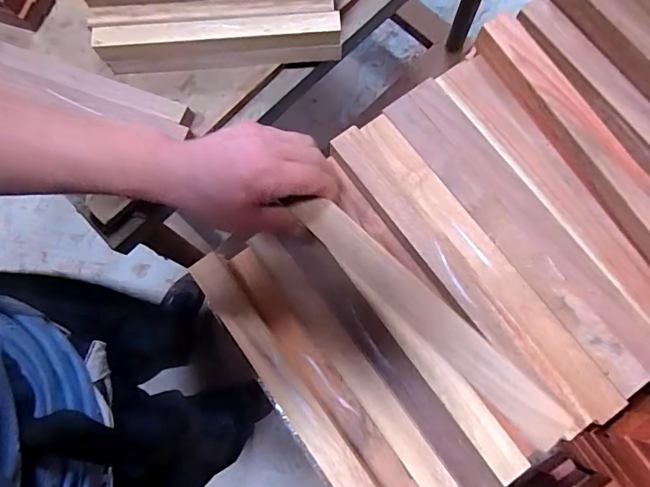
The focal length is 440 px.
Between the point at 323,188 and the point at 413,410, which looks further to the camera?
the point at 413,410

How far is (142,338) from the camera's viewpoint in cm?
120.3

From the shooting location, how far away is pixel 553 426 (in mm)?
298

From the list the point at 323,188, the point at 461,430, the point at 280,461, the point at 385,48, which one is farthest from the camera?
the point at 385,48

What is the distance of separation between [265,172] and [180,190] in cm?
6.5

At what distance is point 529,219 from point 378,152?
0.495ft

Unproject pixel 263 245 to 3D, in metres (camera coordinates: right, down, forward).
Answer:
(-0.064, 0.002, 0.466)

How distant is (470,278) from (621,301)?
0.423ft

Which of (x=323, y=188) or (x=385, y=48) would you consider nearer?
(x=323, y=188)

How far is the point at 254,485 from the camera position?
1.159 m

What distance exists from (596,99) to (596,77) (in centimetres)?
2.2

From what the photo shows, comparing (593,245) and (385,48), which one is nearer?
(593,245)

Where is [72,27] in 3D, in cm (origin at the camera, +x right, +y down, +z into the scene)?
(-36.8, -31.5, 64.6)

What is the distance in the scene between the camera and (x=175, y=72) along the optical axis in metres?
0.634

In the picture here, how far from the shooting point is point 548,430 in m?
0.299

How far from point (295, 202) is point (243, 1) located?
365 millimetres

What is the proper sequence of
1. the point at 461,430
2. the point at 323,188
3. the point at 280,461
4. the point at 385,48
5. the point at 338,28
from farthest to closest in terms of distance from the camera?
the point at 385,48 > the point at 280,461 > the point at 338,28 > the point at 461,430 > the point at 323,188

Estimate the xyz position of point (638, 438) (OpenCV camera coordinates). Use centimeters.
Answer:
(24.7, 15.4, 35.0)

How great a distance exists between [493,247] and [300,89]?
0.419 m

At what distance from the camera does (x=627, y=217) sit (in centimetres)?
38.8

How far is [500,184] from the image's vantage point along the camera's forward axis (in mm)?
410

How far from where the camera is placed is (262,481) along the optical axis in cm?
115.7

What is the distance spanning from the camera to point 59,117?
0.336m
